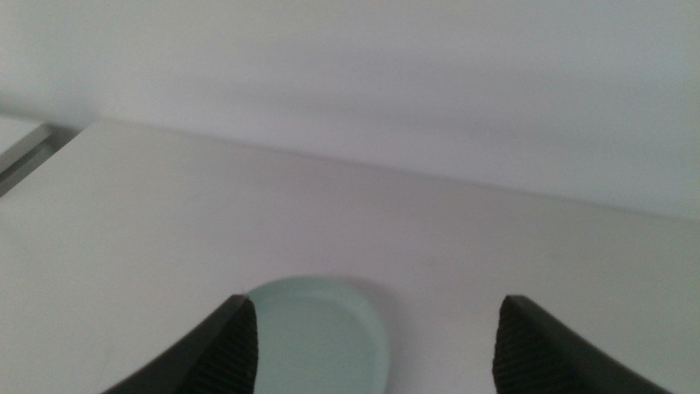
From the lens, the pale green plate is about 498 mm away.
